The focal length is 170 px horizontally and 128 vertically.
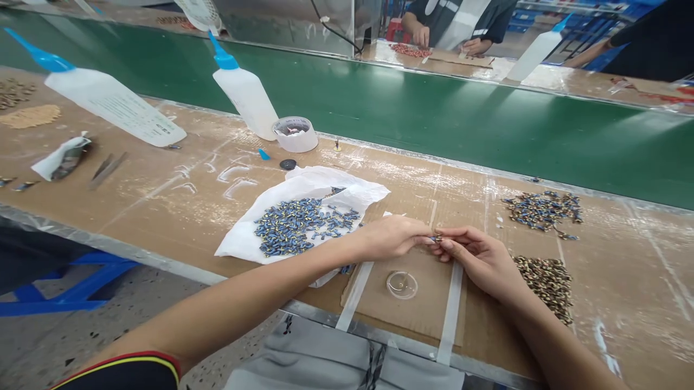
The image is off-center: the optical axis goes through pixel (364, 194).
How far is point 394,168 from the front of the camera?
0.374 meters

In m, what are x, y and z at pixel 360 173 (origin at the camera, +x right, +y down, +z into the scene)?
(-0.009, -0.059, 0.361)

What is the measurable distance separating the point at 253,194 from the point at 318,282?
0.768ft

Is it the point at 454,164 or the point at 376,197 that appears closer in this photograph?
the point at 376,197

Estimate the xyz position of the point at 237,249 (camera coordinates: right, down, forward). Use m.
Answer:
(-0.183, 0.105, 0.247)

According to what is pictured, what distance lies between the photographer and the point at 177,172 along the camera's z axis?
33.9cm

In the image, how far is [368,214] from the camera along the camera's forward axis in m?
0.310

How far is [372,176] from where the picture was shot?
1.174ft

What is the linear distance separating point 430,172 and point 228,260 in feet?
1.368

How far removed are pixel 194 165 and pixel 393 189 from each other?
1.352 feet

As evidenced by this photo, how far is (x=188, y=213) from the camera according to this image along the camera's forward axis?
293mm

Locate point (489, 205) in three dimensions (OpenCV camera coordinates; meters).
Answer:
(0.243, 0.028, 0.335)

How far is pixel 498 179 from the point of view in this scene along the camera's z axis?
1.237 feet

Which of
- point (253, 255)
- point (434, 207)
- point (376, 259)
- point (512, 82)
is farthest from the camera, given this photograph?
point (512, 82)

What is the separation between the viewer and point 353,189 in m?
0.306

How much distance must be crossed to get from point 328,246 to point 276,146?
328 millimetres

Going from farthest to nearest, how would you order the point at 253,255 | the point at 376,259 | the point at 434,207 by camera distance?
1. the point at 434,207
2. the point at 253,255
3. the point at 376,259

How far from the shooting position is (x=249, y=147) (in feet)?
1.280

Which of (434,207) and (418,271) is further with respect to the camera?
(434,207)

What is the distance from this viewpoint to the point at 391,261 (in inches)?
10.46

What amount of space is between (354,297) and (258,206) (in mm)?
237

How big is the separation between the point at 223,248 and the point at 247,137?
1.087ft

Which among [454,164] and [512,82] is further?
[512,82]
